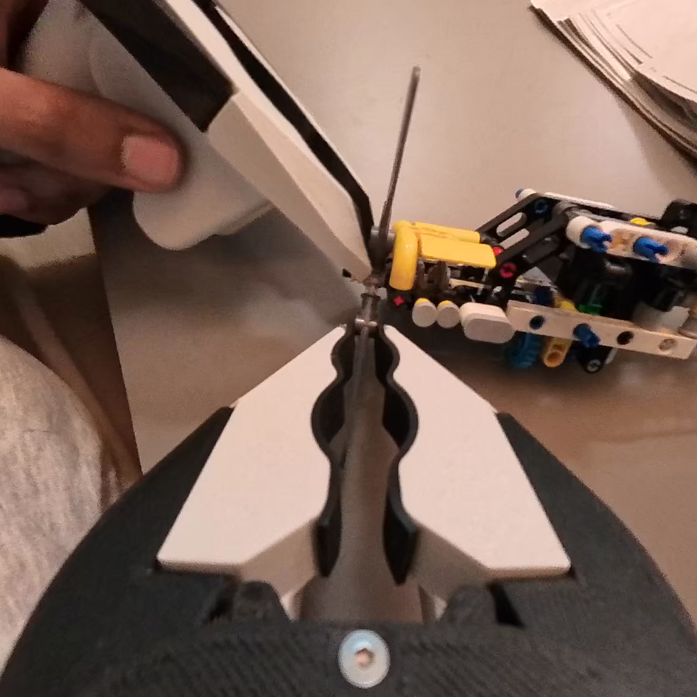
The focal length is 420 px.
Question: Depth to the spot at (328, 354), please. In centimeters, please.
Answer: Estimated at 11.4 centimeters.

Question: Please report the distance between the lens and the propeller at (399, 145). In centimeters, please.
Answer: It's 14.0 centimeters away.

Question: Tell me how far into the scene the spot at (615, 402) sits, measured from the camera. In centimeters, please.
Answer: Close to 17.3 centimeters.

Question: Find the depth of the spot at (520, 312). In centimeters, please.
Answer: 13.5 centimeters from the camera.

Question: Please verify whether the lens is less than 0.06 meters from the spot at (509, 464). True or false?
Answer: false

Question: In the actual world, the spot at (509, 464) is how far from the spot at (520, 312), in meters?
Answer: Close to 0.070 meters.

